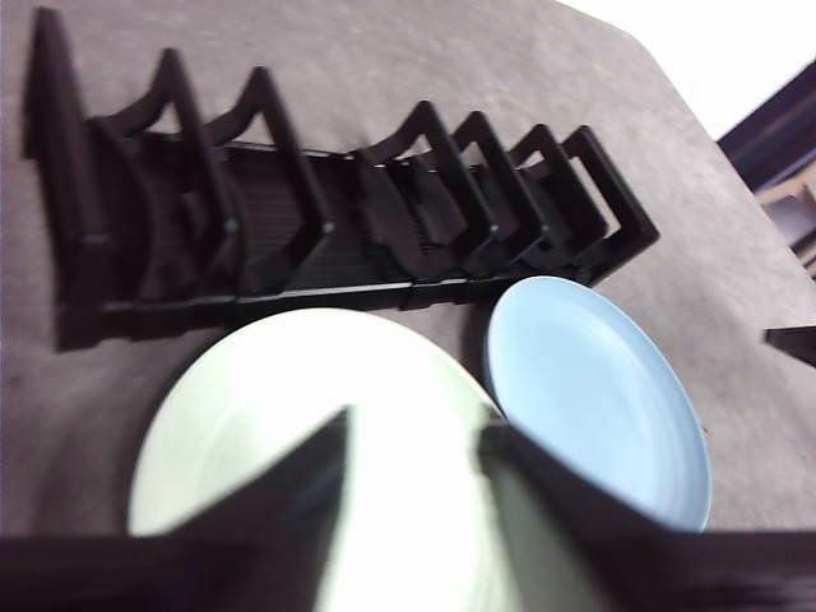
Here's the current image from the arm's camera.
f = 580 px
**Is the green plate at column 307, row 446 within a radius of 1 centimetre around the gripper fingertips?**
No.

